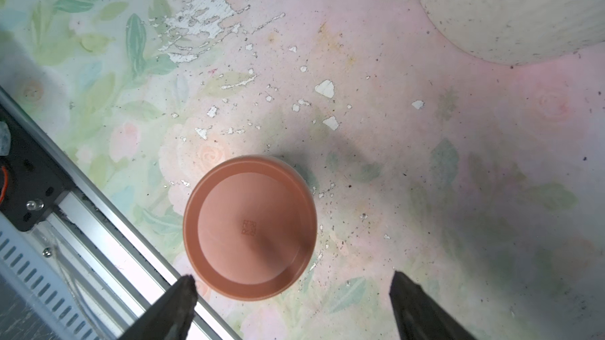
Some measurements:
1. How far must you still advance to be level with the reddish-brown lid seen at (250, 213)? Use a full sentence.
The approach depth from the fingertips to the reddish-brown lid seen at (250, 213) is about 4.1 centimetres.
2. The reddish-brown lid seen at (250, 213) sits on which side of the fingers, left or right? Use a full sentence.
Measured against the claw, the reddish-brown lid seen at (250, 213) lies left.
